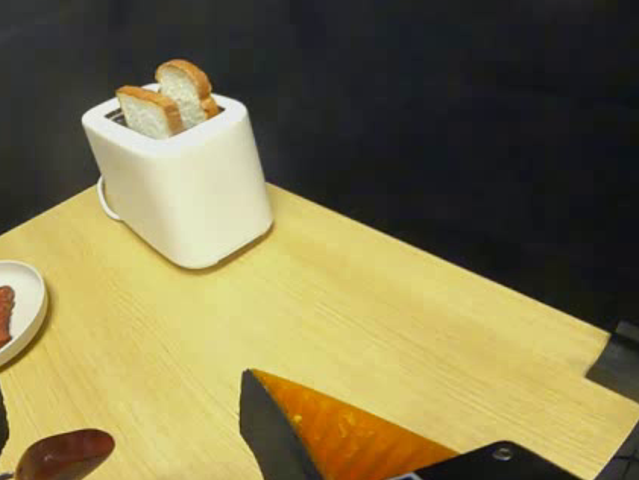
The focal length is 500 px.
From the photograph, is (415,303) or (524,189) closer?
(415,303)

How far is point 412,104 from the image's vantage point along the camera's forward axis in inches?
32.85

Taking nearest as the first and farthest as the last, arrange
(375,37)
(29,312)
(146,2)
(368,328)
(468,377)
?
(468,377), (368,328), (29,312), (146,2), (375,37)

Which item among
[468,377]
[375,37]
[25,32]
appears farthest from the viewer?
[375,37]

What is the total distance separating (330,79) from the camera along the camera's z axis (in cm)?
89.5

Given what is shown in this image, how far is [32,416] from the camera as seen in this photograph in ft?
1.140

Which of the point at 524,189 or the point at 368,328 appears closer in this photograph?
the point at 368,328

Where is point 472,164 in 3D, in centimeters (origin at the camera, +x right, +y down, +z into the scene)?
(28.4, -13.5, 84.0)

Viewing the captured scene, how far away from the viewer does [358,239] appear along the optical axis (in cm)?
50.5

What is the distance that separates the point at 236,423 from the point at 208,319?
12.8 centimetres

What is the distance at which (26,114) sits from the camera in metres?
0.621

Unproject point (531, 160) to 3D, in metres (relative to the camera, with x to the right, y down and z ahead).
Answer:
(0.375, -0.127, 0.764)

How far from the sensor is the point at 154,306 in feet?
1.504

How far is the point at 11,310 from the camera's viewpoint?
45.3cm

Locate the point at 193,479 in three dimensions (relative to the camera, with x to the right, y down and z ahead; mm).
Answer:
(-69, 196, 305)

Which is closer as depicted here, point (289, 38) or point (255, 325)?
point (255, 325)

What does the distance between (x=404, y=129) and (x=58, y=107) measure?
2.001 feet

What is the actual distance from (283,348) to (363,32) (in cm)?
64.4

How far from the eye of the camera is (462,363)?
0.367 m

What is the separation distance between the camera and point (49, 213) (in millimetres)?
639

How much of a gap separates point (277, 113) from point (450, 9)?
1.481ft

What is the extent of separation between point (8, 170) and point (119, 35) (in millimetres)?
316

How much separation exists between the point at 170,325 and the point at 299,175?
0.704 m
